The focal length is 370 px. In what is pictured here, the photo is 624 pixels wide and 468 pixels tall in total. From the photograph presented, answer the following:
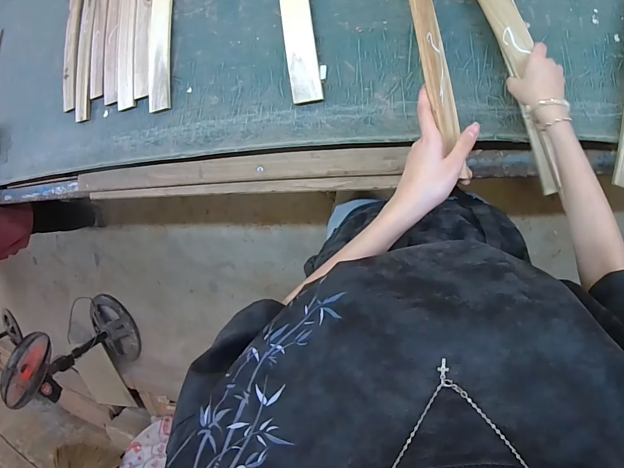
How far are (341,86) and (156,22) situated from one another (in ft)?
1.254

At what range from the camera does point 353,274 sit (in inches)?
9.43

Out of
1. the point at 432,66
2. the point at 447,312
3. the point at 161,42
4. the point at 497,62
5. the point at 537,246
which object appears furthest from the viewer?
the point at 537,246

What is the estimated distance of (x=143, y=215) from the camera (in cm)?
157.6

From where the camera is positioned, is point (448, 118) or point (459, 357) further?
point (448, 118)

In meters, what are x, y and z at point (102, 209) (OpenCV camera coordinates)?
(-1.049, -0.093, 1.609)

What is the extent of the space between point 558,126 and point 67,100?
2.993ft

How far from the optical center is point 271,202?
1.400 meters

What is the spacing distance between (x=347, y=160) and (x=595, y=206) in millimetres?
335

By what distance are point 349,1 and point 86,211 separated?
5.325ft

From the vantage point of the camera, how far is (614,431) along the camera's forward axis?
0.116 m

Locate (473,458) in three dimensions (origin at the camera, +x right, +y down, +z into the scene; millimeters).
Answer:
(65, 102, 130)

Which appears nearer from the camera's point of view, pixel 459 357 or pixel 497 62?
pixel 459 357

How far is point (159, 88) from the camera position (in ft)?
1.888

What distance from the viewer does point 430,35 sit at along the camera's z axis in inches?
14.94

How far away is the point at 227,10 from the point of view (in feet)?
1.747

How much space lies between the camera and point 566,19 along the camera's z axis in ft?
1.266

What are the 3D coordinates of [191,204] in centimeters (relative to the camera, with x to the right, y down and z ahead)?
(-50.7, -11.3, 148.2)

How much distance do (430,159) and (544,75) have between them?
0.603 feet

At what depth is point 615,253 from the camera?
27.5cm

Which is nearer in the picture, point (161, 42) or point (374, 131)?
point (374, 131)

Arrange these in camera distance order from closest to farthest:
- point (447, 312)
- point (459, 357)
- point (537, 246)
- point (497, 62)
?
point (459, 357) → point (447, 312) → point (497, 62) → point (537, 246)

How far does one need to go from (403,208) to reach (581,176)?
0.194 metres
